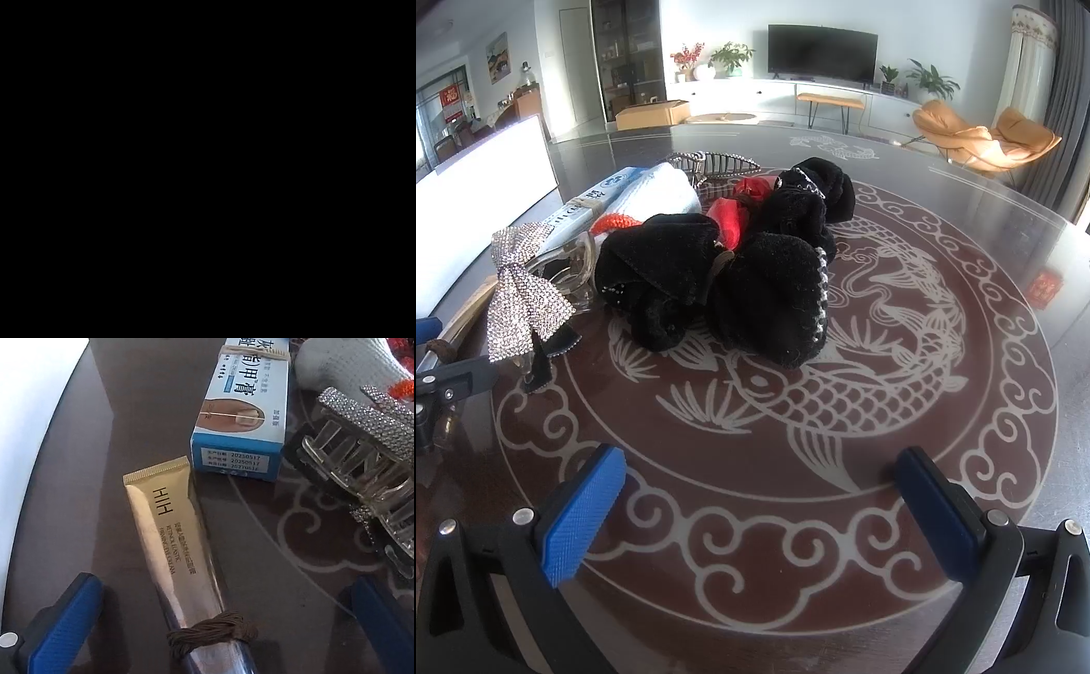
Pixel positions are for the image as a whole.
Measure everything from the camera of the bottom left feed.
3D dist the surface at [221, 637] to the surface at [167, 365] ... 0.195 m.
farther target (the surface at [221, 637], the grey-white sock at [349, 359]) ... The grey-white sock at [349, 359].
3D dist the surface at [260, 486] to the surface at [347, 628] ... 0.081 m.
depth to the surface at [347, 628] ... 0.111 m.
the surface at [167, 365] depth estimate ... 0.211 m.
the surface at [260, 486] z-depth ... 0.149 m.
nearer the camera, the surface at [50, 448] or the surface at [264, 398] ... The surface at [264, 398].
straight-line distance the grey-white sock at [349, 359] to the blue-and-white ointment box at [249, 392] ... 0.065 m.
